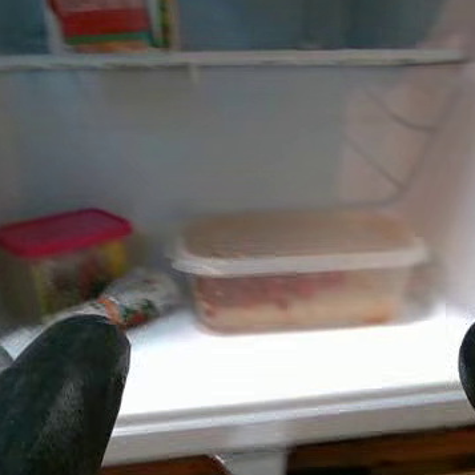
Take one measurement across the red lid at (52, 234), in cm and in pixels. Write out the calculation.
Physical size: about 9.5 cm
Endpoints: (0, 245), (127, 220)
Size in the image = sqrt((127 - 0)^2 + (245 - 220)^2) = 129 px
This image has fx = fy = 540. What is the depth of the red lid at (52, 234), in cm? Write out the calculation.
Depth = focal length * physical size / size in the image = 540 * 9.5 / 129 = 39.8 cm
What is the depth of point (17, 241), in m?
0.375
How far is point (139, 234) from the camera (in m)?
0.452
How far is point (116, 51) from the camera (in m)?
0.323
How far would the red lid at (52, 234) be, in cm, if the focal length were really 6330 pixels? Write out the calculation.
Depth = focal length * physical size / size in the image = 6330 * 9.5 / 129 = 466.2 cm
